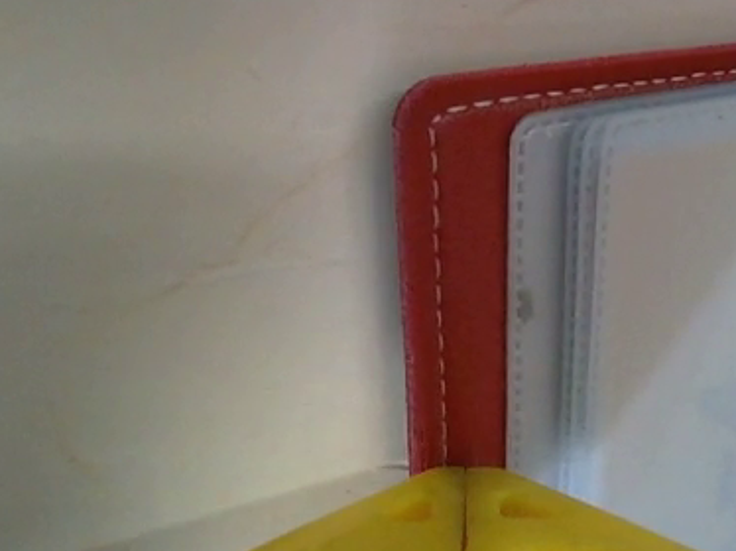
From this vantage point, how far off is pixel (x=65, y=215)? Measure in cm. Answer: 7.5 centimetres
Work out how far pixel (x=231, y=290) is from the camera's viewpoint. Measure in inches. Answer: 3.3 inches
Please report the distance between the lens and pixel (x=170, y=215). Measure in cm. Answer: 7.8 centimetres
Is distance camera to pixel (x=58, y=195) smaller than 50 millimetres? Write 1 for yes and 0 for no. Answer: 0
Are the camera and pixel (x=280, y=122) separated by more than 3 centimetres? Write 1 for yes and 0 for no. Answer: 1
